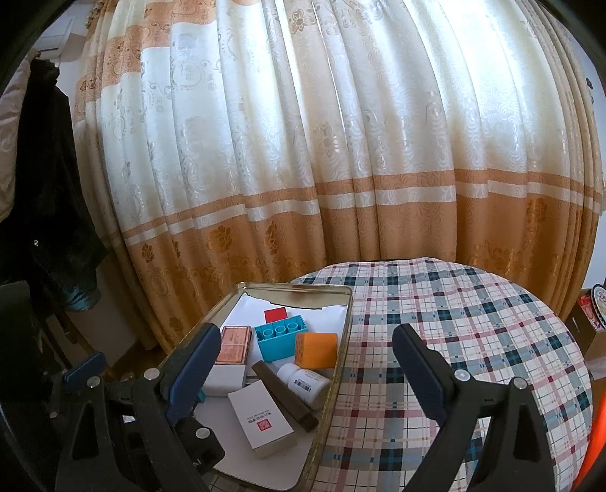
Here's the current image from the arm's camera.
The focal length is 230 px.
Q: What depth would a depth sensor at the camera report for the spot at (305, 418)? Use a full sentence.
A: From the lens, the spot at (305, 418) is about 17.8 centimetres away.
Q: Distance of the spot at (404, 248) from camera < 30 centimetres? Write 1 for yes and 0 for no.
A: 0
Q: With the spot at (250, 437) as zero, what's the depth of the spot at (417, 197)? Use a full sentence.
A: Relative to the camera, the spot at (417, 197) is deeper than the spot at (250, 437) by 29.5 centimetres.
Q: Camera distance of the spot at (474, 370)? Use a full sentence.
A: The spot at (474, 370) has a depth from the camera of 20.0 centimetres.
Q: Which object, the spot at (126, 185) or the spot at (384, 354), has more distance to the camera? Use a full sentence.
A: Between the spot at (126, 185) and the spot at (384, 354), the more distant from the lens is the spot at (126, 185).
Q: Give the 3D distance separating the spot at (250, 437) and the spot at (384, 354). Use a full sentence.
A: The Euclidean distance from the spot at (250, 437) to the spot at (384, 354) measures 19.1 centimetres.
